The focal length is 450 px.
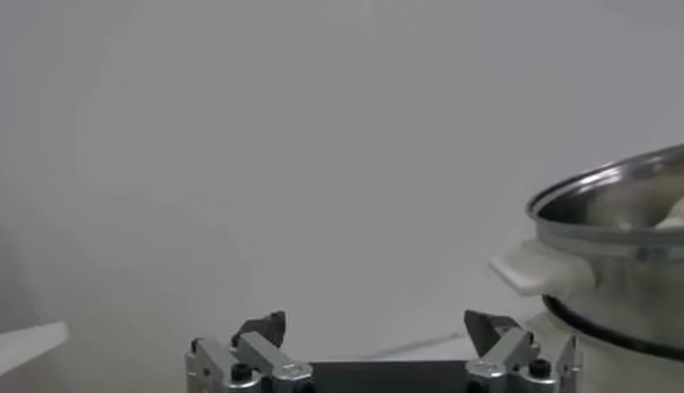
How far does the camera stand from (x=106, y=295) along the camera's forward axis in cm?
70.3

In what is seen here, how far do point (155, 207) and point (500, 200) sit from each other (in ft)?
1.658

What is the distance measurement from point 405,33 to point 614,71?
0.940 feet

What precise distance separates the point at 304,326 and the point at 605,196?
0.448 metres

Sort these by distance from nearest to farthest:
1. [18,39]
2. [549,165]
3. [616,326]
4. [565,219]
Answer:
[616,326] < [565,219] < [549,165] < [18,39]

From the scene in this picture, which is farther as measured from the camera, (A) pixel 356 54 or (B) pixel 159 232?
(B) pixel 159 232

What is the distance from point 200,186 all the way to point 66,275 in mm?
266

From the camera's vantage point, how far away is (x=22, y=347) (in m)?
0.469

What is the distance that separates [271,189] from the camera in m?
0.658

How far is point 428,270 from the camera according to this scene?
65.1 cm

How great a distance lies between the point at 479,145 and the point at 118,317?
60.8cm

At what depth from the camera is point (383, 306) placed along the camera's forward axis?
663 millimetres

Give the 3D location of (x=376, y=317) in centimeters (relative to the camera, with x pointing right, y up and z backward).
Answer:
(5.3, -18.0, -66.6)

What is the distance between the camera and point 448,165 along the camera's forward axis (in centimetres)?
63.1

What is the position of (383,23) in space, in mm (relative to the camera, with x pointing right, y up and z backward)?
(57, 233, -617)

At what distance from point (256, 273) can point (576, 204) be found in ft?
1.476

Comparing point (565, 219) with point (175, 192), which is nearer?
point (565, 219)

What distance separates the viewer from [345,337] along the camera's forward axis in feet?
2.210

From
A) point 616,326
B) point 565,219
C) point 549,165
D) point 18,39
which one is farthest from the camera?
point 18,39

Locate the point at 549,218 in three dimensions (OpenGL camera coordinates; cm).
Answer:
(17.3, -1.8, -37.0)

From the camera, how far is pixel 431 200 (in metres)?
0.639

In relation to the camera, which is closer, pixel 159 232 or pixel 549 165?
pixel 549 165

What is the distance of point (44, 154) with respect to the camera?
0.684m
